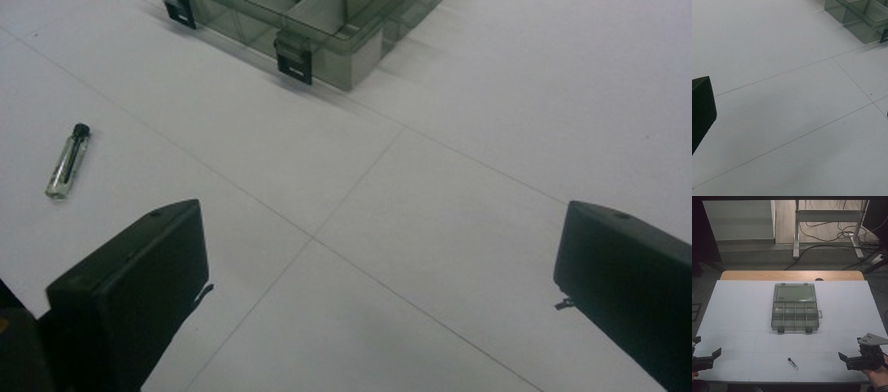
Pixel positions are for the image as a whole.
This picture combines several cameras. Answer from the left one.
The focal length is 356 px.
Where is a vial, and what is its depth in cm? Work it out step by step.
Pixel: (67, 162)
Endpoints: (53, 199), (84, 125)
Span in the image = sqrt((84 - 53)^2 + (199 - 125)^2) = 80 px
Actual span ≈ 5.0 cm
Distance from the camera = focal length * actual span / span in the image = 356 * 5.0 / 80 = 22.2 cm
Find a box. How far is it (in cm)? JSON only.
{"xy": [326, 37], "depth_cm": 20.6}
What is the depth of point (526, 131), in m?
0.218
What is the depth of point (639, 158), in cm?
20.5
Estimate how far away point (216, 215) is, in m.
0.194
